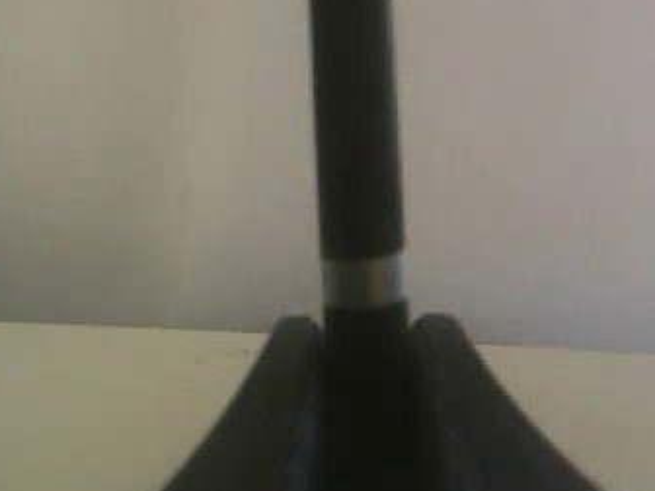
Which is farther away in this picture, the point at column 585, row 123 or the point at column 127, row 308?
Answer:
the point at column 127, row 308
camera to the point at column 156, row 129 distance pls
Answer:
29.3 in
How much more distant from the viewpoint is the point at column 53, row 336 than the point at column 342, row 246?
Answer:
26.0 in
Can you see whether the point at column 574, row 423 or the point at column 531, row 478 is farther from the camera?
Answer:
the point at column 574, row 423
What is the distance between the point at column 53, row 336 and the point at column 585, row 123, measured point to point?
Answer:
17.1 in
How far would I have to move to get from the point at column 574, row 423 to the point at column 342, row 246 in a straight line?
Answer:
22.2 in
